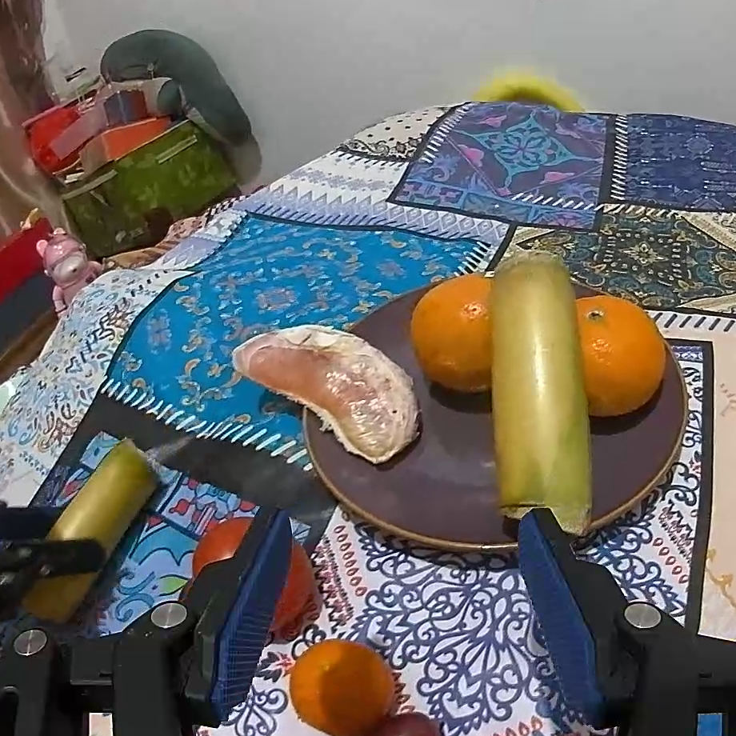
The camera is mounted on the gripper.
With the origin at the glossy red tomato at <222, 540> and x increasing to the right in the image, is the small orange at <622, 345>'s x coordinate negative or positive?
positive
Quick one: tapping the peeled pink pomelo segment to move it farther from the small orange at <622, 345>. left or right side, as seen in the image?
right
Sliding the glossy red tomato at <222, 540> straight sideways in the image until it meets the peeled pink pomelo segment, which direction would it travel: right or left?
right
